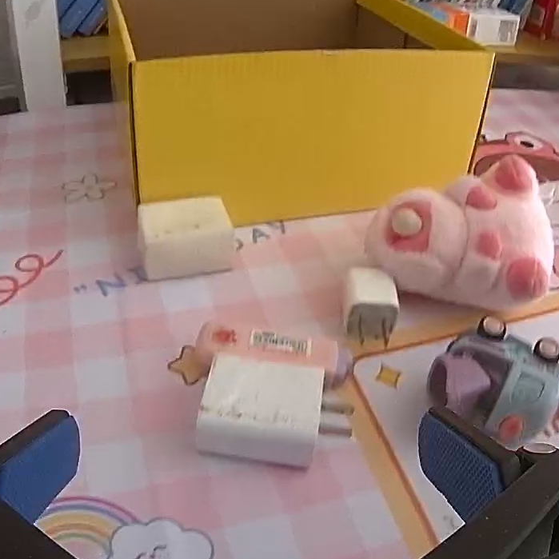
If the gripper were lined up over the flat pink packet at (270, 345) but meant to reach the pink plush paw, which way should it shift in the image, right or left?
[A] left
[B] right
=> [B] right
Tracing a straight line with your finger from the cream block at (186, 237) toward the pink plush paw, do you move right or left?
[A] right
[B] left
=> [A] right
Using top-left origin pixel coordinates, which of the flat pink packet at (270, 345) or the pink plush paw has the maximum vertical coordinate?
[A] the pink plush paw
[B] the flat pink packet
=> [B] the flat pink packet
